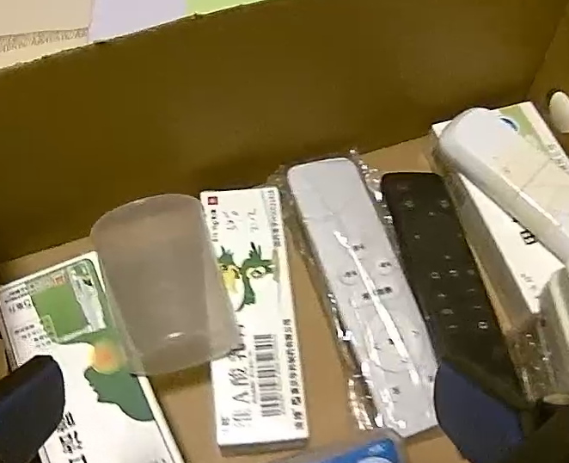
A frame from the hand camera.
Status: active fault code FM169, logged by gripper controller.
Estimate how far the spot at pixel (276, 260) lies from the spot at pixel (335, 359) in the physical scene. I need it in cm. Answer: 5.5 cm
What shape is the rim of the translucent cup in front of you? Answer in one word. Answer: Round
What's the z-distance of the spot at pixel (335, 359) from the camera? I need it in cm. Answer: 30.0 cm
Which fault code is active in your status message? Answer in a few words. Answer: Fault code FM169
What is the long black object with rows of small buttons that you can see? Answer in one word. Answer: Remote
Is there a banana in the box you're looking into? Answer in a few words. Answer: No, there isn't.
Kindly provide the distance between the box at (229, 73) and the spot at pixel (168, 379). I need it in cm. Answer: 13.7 cm
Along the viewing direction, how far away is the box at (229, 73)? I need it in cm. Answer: 26.7 cm
